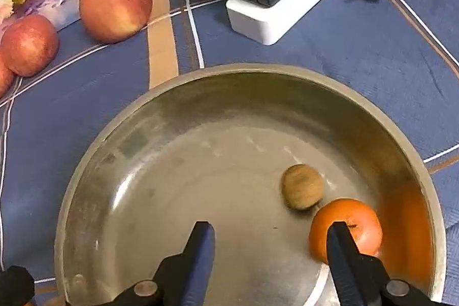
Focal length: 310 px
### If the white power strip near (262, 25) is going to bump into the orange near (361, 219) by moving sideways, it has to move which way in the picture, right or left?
right

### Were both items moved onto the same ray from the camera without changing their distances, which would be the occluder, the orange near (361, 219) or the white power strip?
the orange

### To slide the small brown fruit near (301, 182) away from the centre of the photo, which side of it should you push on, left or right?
left

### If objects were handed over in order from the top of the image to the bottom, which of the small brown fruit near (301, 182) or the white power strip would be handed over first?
the white power strip

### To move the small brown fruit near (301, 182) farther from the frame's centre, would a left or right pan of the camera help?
left

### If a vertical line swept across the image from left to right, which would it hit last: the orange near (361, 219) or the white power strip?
the orange

